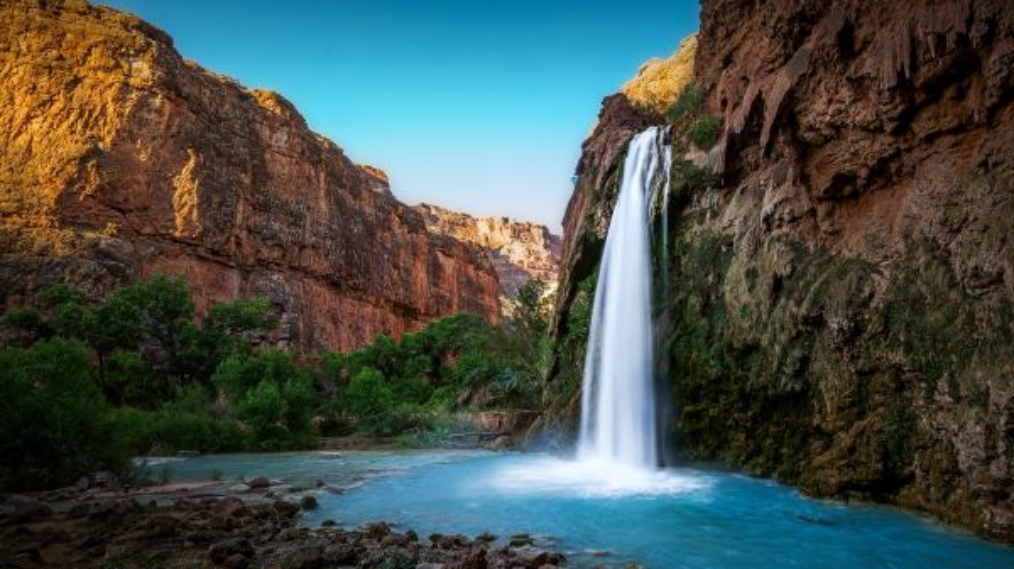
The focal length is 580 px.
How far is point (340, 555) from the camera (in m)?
5.566
